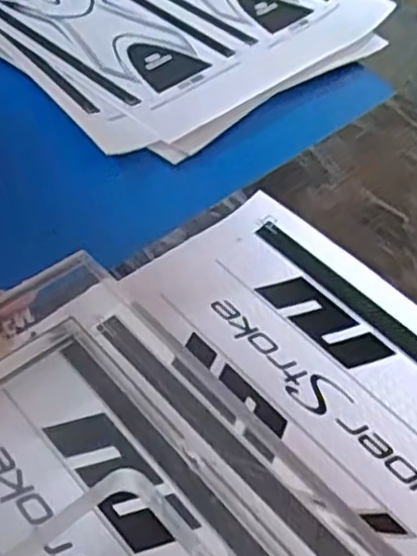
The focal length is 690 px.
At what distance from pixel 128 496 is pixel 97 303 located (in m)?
0.077

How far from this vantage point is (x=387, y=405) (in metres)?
0.283

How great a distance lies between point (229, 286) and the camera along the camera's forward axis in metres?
0.309

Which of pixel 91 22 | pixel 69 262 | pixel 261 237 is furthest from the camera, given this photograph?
pixel 91 22

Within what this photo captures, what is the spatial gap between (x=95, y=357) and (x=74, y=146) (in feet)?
0.577

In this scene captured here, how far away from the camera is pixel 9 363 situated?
0.245 meters

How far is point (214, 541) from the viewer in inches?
9.00

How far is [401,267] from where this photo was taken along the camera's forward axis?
0.331 metres

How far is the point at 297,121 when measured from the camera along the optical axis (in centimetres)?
44.5

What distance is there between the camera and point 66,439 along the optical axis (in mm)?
243

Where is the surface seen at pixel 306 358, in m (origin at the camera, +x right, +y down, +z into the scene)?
(0.040, 0.033, 0.292)

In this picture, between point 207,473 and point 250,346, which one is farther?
point 250,346

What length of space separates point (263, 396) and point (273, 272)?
64mm

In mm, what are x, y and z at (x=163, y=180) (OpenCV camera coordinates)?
(-27, -57, 402)

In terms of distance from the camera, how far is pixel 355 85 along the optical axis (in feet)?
1.560

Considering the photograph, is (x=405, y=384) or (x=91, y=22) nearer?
(x=405, y=384)

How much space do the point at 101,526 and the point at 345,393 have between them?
11.1 cm

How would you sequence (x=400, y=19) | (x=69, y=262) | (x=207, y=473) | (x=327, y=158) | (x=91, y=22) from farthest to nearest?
(x=400, y=19), (x=91, y=22), (x=327, y=158), (x=69, y=262), (x=207, y=473)

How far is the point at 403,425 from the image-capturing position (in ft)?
0.911

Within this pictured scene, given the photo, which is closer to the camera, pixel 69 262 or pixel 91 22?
pixel 69 262

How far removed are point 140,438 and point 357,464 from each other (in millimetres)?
82

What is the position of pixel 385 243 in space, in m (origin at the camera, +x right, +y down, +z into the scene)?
(0.084, -0.017, 0.341)

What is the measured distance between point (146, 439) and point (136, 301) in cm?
6.5
